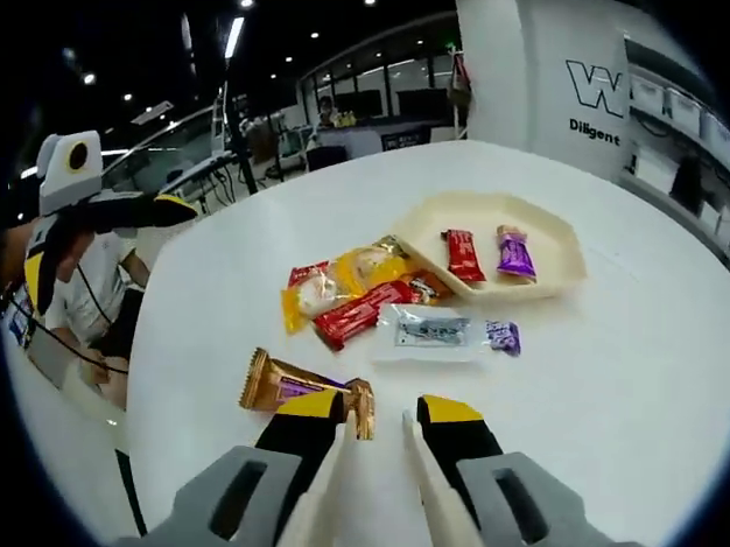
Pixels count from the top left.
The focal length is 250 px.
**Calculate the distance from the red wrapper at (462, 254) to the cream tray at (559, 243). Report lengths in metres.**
The vector from the red wrapper at (462, 254) to the cream tray at (559, 243) has a length of 0.140 m.

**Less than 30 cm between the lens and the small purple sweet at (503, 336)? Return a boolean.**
true

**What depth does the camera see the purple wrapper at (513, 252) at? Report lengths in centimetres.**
Looking through the camera, the purple wrapper at (513, 252) is about 20.4 cm away.

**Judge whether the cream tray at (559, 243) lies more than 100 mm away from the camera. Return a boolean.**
true

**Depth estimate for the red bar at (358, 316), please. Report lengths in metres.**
The z-distance from the camera to the red bar at (358, 316) is 0.185 m.

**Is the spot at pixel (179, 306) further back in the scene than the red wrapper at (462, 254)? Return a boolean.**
true

